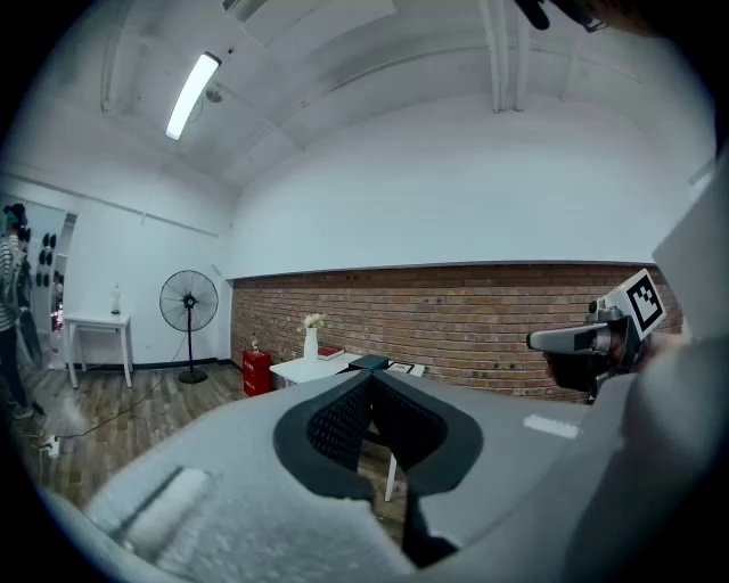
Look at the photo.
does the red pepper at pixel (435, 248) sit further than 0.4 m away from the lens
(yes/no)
not in this picture
camera to the spot at (247, 175) distance pls
No need to be exact.
2.3 m
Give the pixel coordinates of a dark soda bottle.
not in the image
box visible? (yes/no)
yes
Where in the image can you see any table?
(313, 368)
In this image, which is closer: the spot at (365, 248) or the spot at (310, 136)?
the spot at (365, 248)
